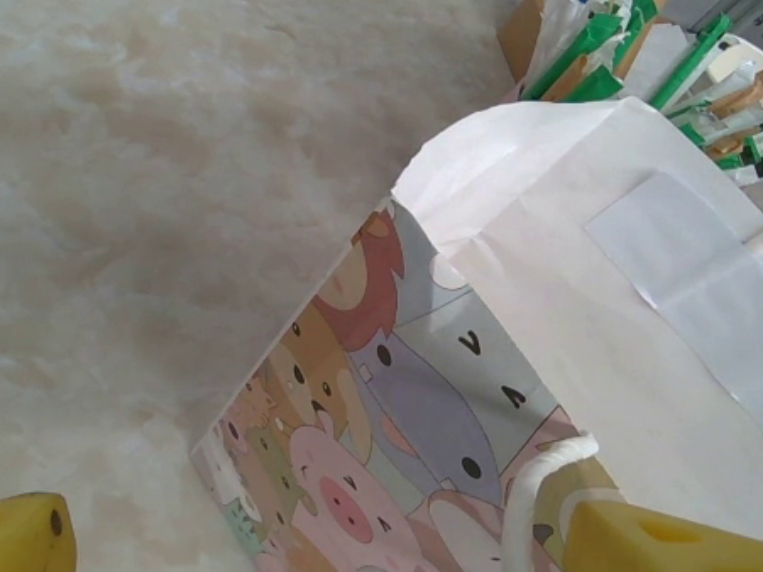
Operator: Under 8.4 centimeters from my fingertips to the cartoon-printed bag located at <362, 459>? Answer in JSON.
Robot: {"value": false}
